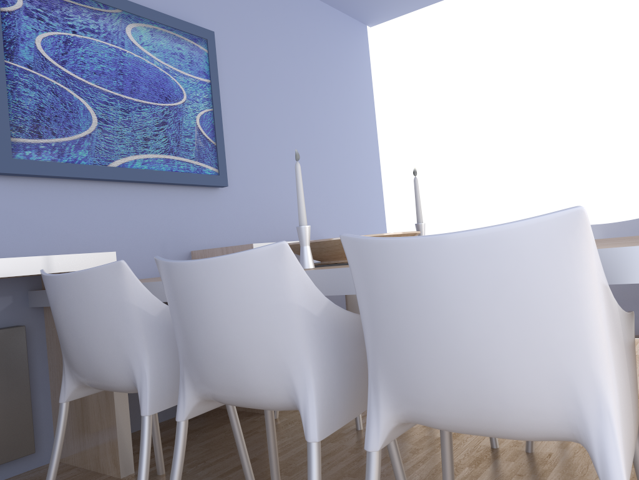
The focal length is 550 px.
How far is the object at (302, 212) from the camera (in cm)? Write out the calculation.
Edge pixels: (295, 150), (308, 269)
Actual size ≈ 34.3 cm
Apparent size = sqrt((308 - 295)^2 + (269 - 150)^2) = 120 px
Depth = focal length * actual size / apparent size = 550 * 34.3 / 120 = 157.2 cm
